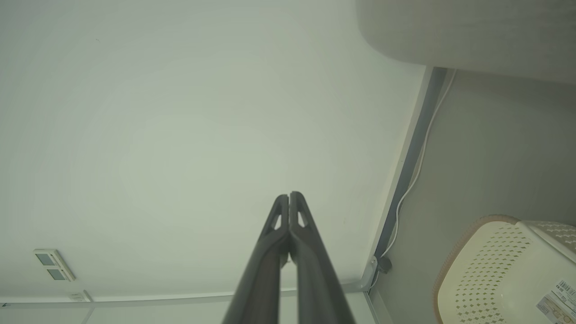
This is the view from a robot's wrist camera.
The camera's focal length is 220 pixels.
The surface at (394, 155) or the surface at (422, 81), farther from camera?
The surface at (394, 155), I'd say.
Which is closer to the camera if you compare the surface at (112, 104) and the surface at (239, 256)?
Looks like the surface at (112, 104).
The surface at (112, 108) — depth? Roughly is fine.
About 57 centimetres.
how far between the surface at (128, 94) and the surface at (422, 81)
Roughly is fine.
Close to 81 centimetres.
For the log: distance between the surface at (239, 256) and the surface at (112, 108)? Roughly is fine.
About 63 centimetres.
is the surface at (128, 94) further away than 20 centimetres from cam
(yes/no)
yes
